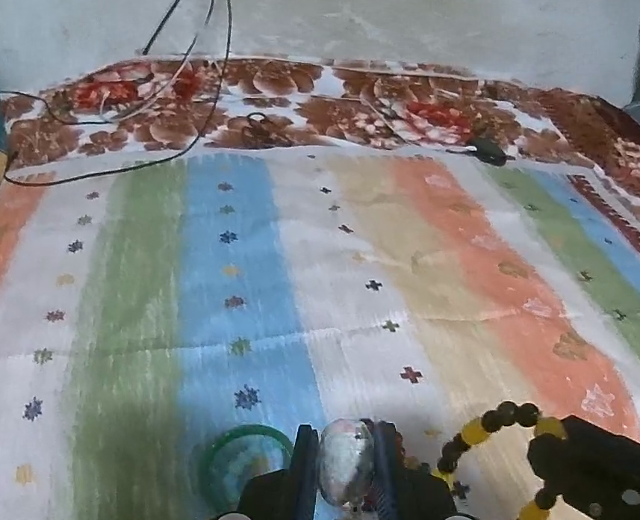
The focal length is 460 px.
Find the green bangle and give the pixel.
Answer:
[241,459]

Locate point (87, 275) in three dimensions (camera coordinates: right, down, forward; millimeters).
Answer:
(-255, 9, 458)

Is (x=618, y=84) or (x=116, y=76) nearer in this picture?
(x=116, y=76)

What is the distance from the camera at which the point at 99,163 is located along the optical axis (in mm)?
668

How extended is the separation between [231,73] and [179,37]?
149 millimetres

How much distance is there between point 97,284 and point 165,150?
1.117 feet

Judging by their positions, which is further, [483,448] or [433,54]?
[433,54]

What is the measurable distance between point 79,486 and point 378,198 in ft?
1.70

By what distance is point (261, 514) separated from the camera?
0.08 m

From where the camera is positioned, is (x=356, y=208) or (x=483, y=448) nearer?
(x=483, y=448)

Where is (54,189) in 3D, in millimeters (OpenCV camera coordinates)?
(-395, -118, 603)

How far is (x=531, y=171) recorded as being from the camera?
2.714ft

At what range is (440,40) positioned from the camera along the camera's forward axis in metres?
0.99

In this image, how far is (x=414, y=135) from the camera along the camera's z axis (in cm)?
85.1

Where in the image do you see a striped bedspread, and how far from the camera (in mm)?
(261,253), 516 mm

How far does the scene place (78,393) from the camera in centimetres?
33.7

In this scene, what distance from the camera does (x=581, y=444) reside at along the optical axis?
5.25 inches

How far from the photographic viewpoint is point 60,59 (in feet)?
2.74

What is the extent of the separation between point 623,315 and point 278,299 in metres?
0.44
